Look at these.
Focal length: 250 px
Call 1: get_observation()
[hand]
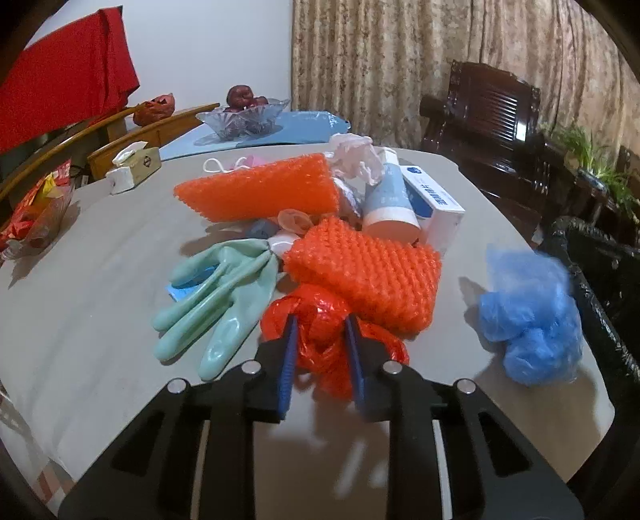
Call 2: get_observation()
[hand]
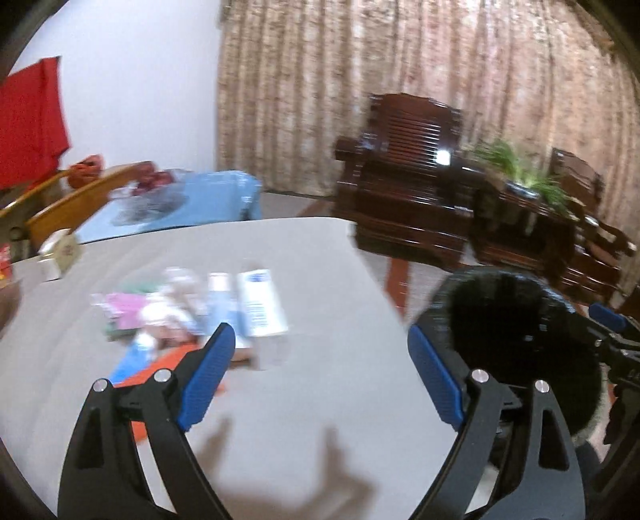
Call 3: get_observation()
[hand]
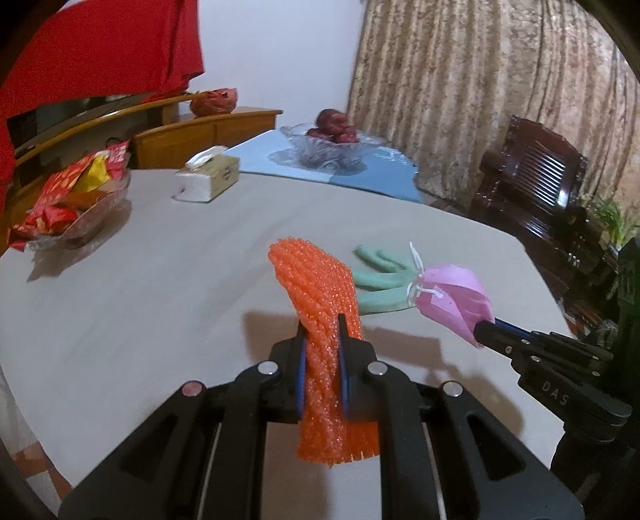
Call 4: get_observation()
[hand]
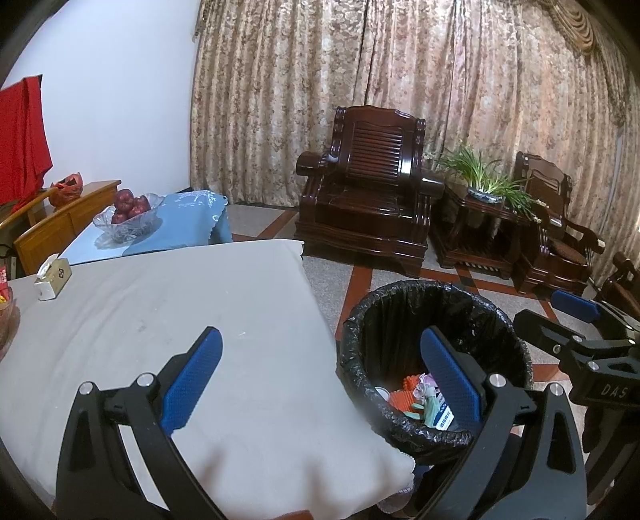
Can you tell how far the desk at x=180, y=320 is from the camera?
0.372 meters
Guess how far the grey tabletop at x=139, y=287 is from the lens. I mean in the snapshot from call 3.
0.231 meters
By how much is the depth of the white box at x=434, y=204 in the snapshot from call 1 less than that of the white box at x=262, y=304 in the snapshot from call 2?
0.058 meters
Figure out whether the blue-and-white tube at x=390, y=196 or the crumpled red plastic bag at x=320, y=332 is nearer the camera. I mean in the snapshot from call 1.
the crumpled red plastic bag
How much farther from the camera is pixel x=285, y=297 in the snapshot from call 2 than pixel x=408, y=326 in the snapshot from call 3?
0.092 meters
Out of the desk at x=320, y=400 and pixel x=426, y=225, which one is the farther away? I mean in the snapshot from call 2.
pixel x=426, y=225
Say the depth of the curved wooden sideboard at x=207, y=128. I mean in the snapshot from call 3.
0.963 meters
